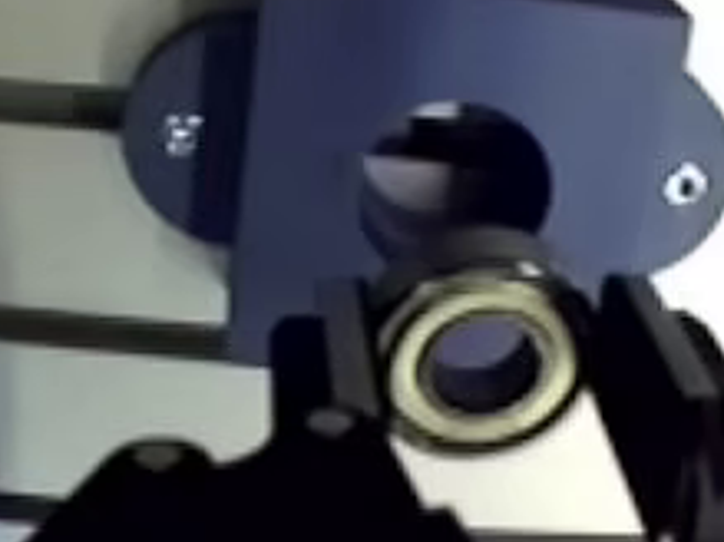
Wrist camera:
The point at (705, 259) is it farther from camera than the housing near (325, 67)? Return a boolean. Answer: True
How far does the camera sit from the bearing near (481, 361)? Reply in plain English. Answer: About 19.2 centimeters.
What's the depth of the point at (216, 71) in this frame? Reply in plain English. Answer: I'd say 22.4 centimeters.
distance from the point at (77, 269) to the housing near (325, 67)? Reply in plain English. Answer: That's roughly 7.5 centimeters.
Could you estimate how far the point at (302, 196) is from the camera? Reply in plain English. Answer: Estimated at 22.1 centimeters.
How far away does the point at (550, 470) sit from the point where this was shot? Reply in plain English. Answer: The point at (550, 470) sits about 28.6 centimeters away.
